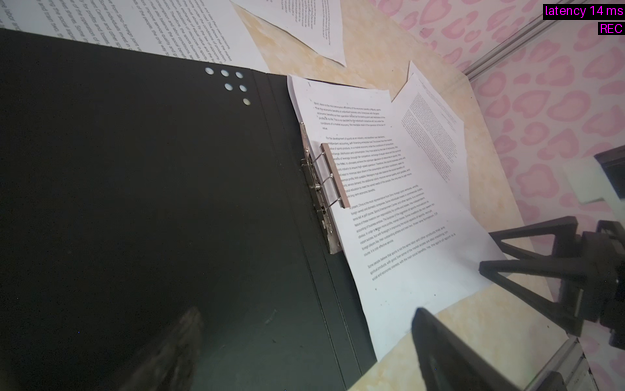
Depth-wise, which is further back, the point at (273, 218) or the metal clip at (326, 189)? the metal clip at (326, 189)
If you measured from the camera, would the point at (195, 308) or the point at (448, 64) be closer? the point at (195, 308)
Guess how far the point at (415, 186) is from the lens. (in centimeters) 34.4cm
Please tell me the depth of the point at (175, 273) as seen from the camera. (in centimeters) 15.0cm
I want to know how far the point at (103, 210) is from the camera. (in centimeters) 14.0cm
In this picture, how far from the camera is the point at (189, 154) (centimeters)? 17.8cm
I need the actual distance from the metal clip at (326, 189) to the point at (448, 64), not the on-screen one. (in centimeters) 68.3cm
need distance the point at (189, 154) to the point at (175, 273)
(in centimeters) 8.6cm
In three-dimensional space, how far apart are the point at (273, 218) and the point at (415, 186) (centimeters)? 25.1cm
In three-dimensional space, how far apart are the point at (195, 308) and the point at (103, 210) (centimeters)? 8.3cm
